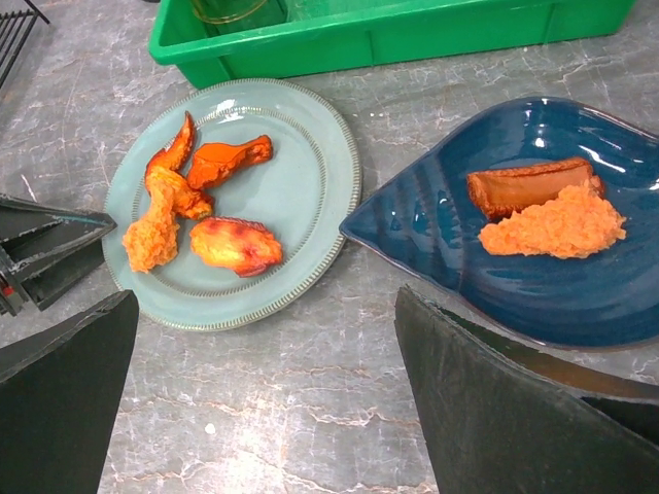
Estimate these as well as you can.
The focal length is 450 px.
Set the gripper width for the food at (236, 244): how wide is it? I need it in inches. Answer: 1.5 in
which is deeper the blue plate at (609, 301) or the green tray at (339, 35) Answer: The green tray
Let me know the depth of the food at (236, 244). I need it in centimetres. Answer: 32.0 cm
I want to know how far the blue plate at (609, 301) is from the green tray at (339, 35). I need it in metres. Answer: 0.250 m
